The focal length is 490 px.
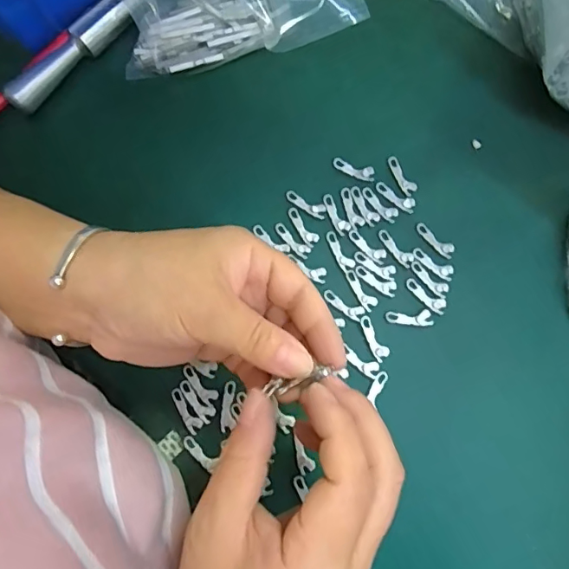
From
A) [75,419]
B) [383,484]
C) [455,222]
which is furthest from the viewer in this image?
[455,222]

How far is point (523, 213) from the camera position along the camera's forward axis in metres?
0.310

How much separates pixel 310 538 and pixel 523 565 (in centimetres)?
17.5

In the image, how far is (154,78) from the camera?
1.100ft

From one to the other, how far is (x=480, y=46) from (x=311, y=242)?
188 mm

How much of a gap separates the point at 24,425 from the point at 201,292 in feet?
0.289

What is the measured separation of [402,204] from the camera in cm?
31.3

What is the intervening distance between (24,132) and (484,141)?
314 millimetres

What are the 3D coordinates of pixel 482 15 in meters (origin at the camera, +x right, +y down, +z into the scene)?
(0.142, -0.193, 0.334)

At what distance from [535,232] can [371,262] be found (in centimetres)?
10.7

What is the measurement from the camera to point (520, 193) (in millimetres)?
312

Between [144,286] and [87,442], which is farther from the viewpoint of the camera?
[87,442]

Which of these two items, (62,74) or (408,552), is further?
(62,74)

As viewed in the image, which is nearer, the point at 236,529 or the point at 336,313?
the point at 236,529

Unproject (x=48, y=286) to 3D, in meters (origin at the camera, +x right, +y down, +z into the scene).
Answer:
(-0.099, 0.000, 0.211)

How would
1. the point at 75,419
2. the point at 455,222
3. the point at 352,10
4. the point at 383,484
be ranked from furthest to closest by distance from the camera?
the point at 455,222 > the point at 352,10 > the point at 75,419 > the point at 383,484

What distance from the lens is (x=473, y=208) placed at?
0.314 metres

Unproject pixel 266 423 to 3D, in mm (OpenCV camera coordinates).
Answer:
(-7, 58, 212)

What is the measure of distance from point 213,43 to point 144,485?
273mm

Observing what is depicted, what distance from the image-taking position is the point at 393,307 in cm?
30.5

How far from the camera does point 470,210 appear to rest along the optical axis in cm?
31.3

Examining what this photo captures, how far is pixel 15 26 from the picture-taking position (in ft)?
1.099

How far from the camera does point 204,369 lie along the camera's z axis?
303 mm
